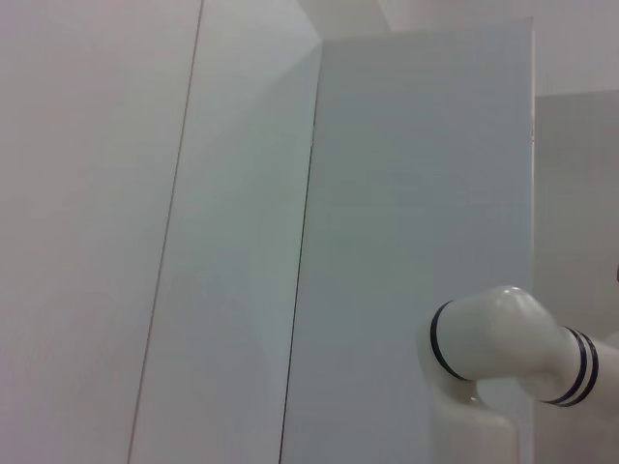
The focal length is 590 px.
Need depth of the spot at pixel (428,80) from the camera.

roughly 42.9 in

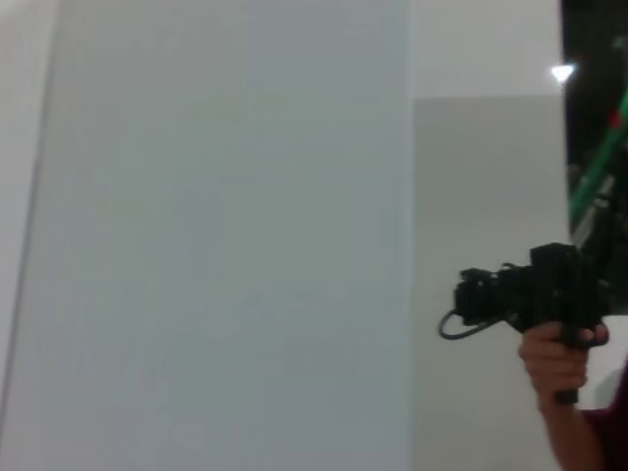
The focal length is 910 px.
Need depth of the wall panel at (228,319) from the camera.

roughly 35.6 in

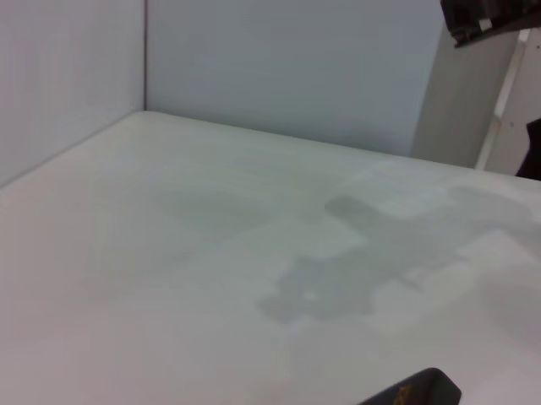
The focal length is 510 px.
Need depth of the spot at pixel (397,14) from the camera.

roughly 26.4 in

